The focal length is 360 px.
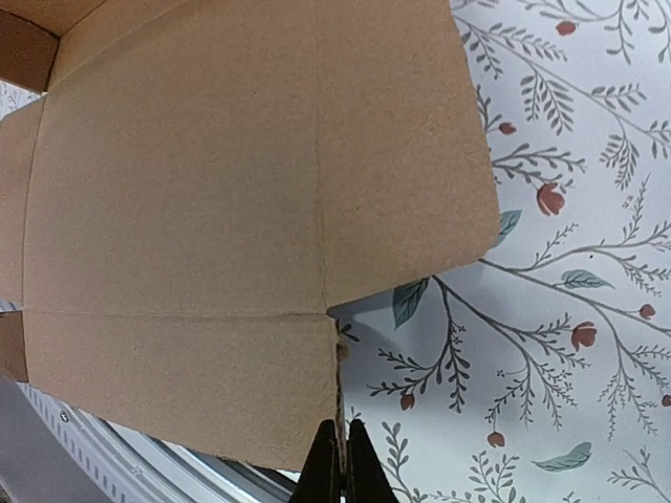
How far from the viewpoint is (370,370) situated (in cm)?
14.3

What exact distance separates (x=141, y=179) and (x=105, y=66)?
0.102m

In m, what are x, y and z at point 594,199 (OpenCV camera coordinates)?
(0.102, -0.020, 0.115)

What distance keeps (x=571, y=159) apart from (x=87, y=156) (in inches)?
9.77

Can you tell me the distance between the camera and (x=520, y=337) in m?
0.125

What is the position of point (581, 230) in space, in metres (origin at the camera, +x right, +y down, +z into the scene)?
(0.095, -0.007, 0.117)

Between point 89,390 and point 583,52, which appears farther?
point 89,390

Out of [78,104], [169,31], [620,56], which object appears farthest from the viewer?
[78,104]

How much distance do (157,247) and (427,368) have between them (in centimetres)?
12.7

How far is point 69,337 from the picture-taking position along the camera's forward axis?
0.167 m

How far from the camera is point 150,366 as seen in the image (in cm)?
14.1

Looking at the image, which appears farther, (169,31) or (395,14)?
(169,31)

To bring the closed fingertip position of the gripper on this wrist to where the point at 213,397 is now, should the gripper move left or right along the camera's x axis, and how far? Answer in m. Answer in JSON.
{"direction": "left", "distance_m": 0.050}

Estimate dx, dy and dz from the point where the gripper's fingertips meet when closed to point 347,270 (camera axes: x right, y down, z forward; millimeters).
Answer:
(2, -46, 24)

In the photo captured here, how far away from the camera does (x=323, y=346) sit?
0.378 feet

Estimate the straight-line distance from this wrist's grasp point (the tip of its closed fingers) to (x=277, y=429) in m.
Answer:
0.035

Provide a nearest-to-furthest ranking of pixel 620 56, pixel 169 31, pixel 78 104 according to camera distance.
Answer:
pixel 620 56, pixel 169 31, pixel 78 104

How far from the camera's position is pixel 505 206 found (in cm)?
12.6

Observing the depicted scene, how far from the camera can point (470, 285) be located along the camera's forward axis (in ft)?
0.429

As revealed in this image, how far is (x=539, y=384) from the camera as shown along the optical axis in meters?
0.123

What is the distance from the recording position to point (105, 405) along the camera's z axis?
15.3 cm

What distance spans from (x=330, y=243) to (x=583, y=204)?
3.94 inches

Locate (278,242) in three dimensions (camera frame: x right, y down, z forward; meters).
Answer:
(-0.021, -0.002, 0.126)

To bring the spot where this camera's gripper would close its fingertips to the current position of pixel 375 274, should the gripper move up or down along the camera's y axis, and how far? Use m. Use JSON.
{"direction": "up", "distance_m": 0.045}

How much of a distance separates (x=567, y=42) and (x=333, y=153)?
0.379 ft
